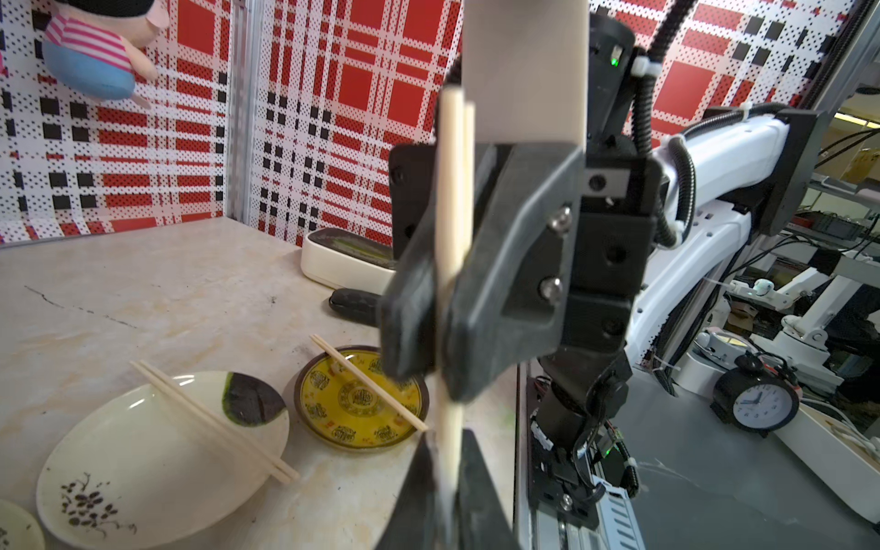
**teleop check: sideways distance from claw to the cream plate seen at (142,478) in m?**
0.227 left

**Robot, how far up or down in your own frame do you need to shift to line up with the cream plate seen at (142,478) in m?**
0.145 down

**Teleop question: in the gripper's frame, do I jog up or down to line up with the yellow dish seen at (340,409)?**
down

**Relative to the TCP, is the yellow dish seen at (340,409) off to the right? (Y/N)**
N.

